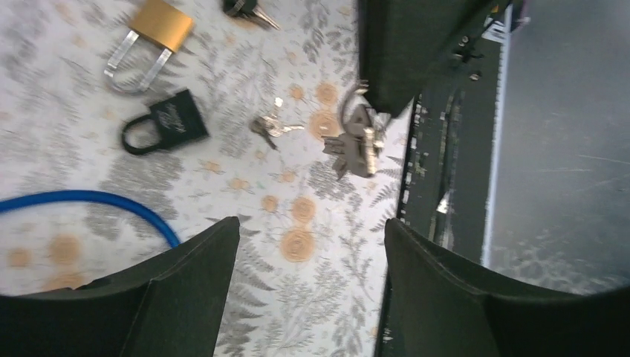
how far ahead of the gripper tips is the black padlock near 177,120 along its axis
(in cm) Tell me briefly.
Approximately 18.2 cm.
Is the black padlock near 177,120 positioned to the left or right of the gripper in this frame? Tell me briefly.
Confirmed: left.
how far the gold padlock near 158,22 from gripper fingers
(in cm) Answer in a sentence.
The gap is 33.3 cm.
